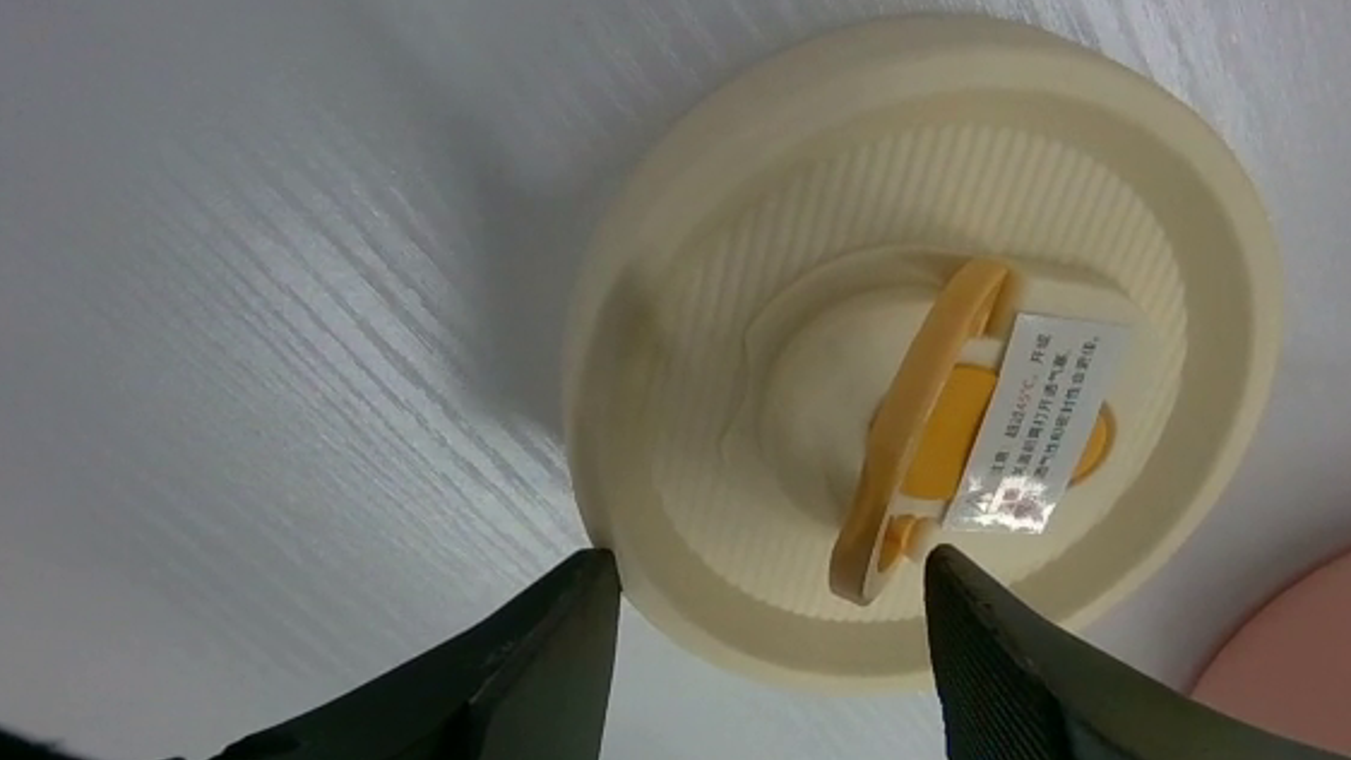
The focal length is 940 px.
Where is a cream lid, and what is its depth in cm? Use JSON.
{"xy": [698, 328], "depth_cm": 13.5}
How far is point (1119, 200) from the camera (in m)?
0.138
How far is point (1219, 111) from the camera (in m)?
0.145
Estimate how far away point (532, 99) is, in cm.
12.7
